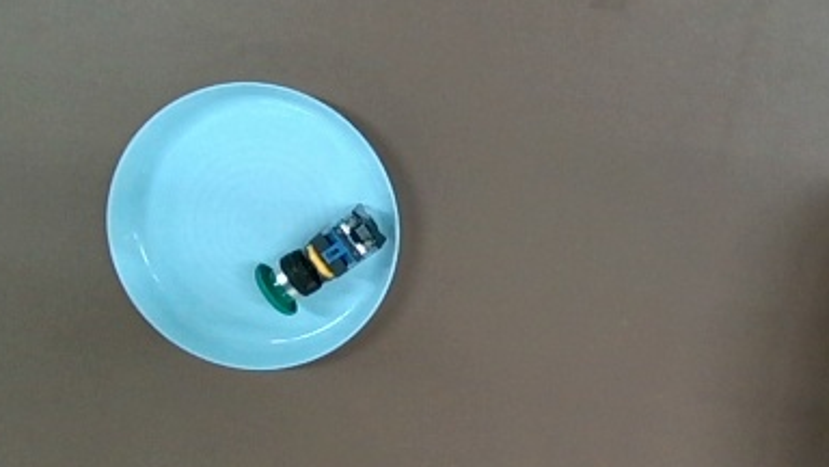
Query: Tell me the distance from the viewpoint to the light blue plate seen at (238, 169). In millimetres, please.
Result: It's 537mm away.
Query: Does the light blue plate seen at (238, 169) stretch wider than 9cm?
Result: yes
